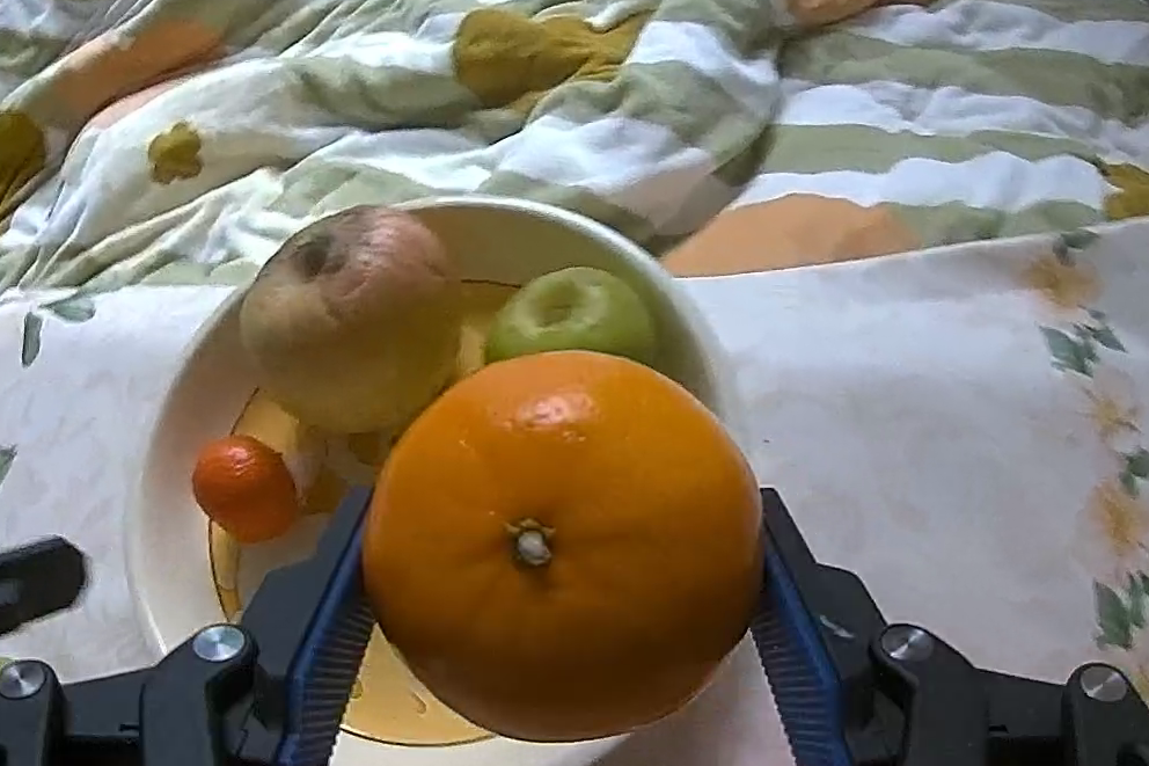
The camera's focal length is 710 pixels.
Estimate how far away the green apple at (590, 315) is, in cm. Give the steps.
Physical span ≈ 4.3 cm
Opposite edges: (499, 314), (651, 316)
Apparent span = √((651 − 499)² + (316 − 314)²) = 152 px
Distance = focal length × physical span ÷ apparent span = 710 × 4.3 ÷ 152 = 20.1 cm
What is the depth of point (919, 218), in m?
0.422
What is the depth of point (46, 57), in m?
0.781
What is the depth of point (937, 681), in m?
0.063
